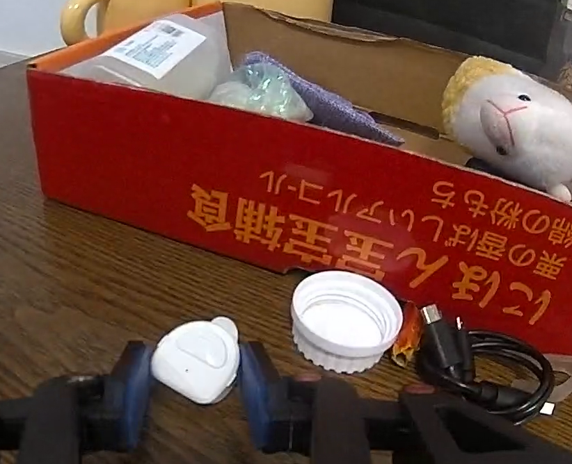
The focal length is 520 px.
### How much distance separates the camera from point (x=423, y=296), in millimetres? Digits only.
202

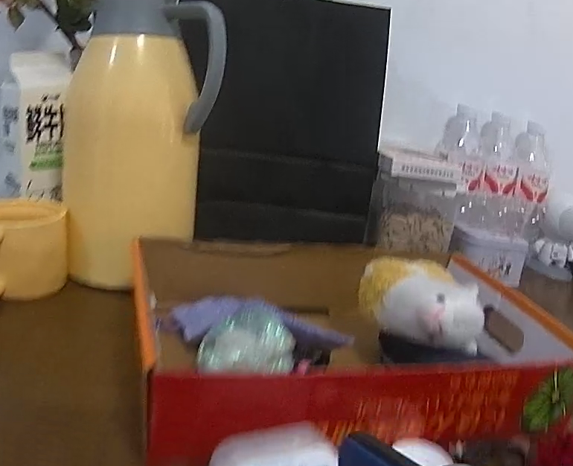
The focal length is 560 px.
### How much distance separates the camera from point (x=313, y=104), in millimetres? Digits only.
659

